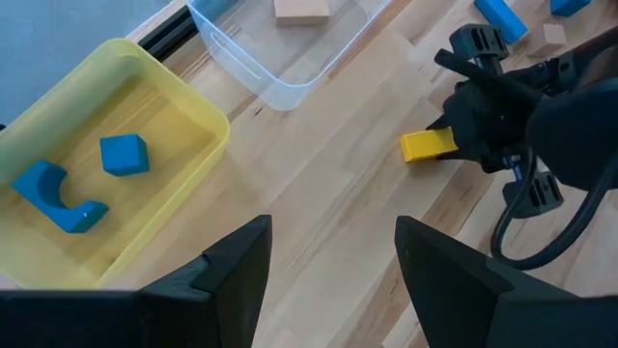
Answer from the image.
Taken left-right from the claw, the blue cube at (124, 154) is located 7 in to the left.
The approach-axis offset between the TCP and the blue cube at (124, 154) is 6 in.
